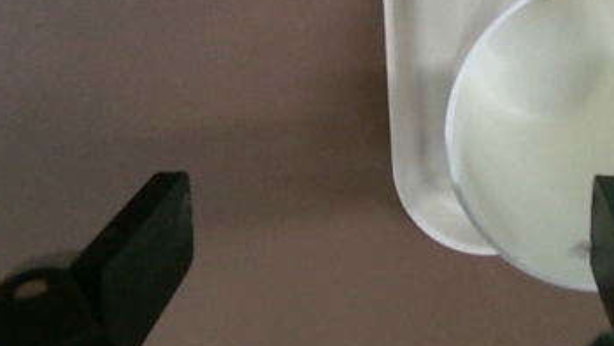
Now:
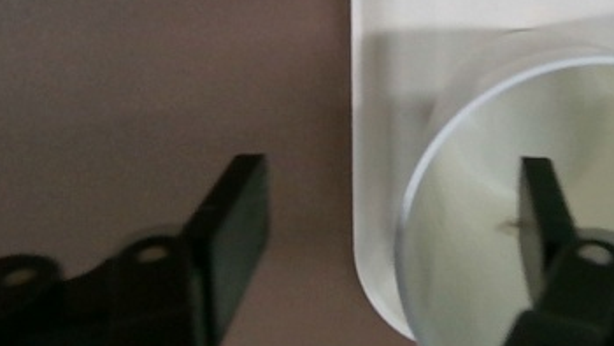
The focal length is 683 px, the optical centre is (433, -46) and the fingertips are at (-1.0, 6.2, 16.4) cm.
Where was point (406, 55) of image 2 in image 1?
out of view
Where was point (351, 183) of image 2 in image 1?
[388, 112]
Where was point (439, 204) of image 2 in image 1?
[467, 123]
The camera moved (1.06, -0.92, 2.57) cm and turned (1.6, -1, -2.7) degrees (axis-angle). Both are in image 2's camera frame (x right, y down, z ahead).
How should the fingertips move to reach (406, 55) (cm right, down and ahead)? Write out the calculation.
In image 1: out of view, so can't triangulate
Depth by eye ≈ 20.8 cm
Right of the camera = (x - centre x) × depth / focal length = (406 - 433) × 20.8 / 683 = -0.8 cm
Down from the camera = (y - centre y) × depth / focal length = (55 - (-46)) × 20.8 / 683 = 3.1 cm
From the fingertips = (right, down, depth) - fingertips = (-0.8, 3.1, 20.8) - (-1.0, 6.2, 16.4) = (0.2, -3.1, 4.4) cm
Would the fingertips close on that exact spot? no
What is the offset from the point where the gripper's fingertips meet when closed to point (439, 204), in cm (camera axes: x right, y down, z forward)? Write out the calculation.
In image 1: (467, 123)
Lens distortion: small
Without the rotation = (467, 123) rotated by (-1.6, 1, 2.7) degrees = (471, 145)
Shift in y = 145 - 204 = -59 px
Pixels from centre = 145 - (-46) = 191 px
Depth = (focal length × move down - pixels from centre × move ahead) / shift = (683 × (-0.92) - 191 × 2.57) / (-59) = (-628.36 - 490.87) / (-59) = -1119.23 / (-59) = 19.0 cm
Right of the camera = (x - centre x) × depth / focal length = (439 - 433) × 19.0 / 683 = 0.2 cm
Down from the camera = (y - centre y) × depth / focal length = (204 - (-46)) × 19.0 / 683 = 7.0 cm
From the fingertips = (right, down, depth) - fingertips = (0.2, 7.0, 19.0) - (-1.0, 6.2, 16.4) = (1.2, 0.8, 2.6) cm
Would the fingertips close on that exact spot? no
